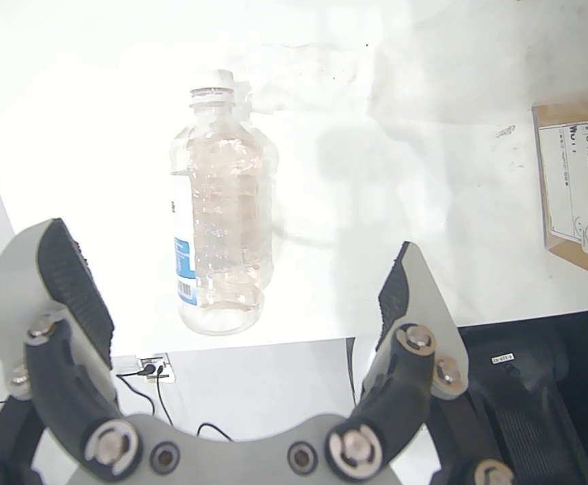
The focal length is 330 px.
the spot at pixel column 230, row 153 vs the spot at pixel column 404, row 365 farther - the spot at pixel column 230, row 153
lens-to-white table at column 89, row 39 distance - 22.7 cm
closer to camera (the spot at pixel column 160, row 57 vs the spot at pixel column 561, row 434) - the spot at pixel column 160, row 57
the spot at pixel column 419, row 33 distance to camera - 22.7 cm
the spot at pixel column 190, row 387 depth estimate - 103.7 cm
